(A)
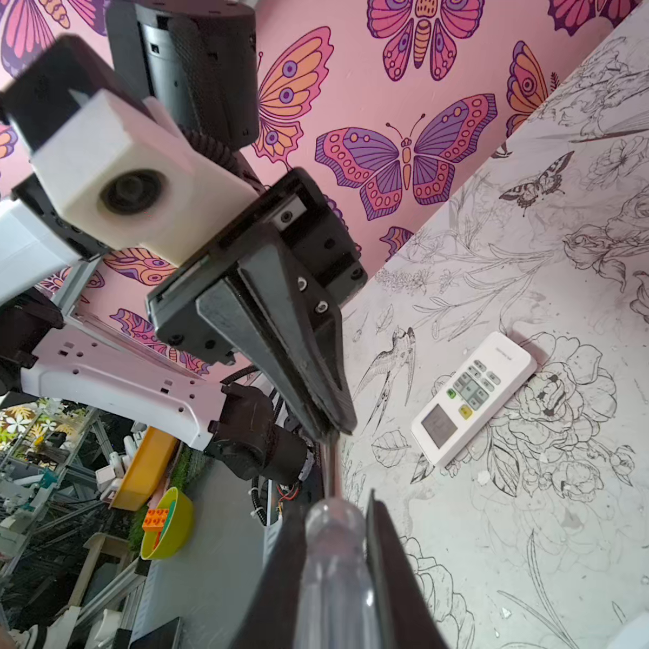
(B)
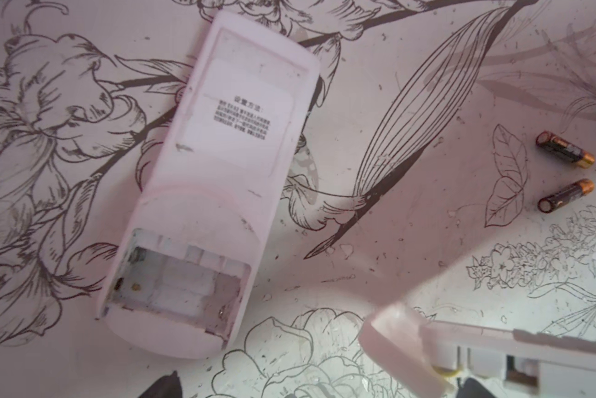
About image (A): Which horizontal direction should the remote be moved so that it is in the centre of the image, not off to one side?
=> left
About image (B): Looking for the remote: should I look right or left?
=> left
